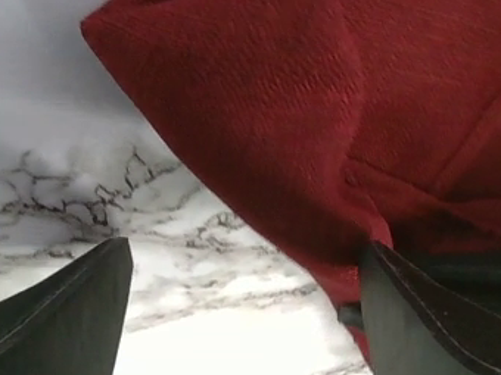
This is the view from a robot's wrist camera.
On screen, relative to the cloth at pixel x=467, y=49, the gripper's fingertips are lower.
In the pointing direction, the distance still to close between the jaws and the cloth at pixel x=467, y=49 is 5 cm.
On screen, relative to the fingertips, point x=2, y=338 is lower.
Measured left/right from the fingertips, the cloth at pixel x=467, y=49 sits 6 cm to the right.
